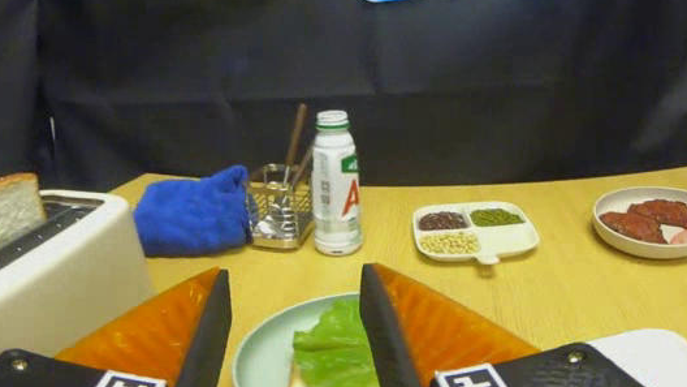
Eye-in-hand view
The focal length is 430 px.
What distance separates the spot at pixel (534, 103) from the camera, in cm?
66.9 cm
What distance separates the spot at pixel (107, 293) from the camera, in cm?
27.2 cm
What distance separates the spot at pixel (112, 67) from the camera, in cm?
80.5 cm
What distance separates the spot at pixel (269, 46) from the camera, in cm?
71.8 cm
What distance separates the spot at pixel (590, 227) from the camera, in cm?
54.2 cm
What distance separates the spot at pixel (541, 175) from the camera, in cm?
72.2 cm
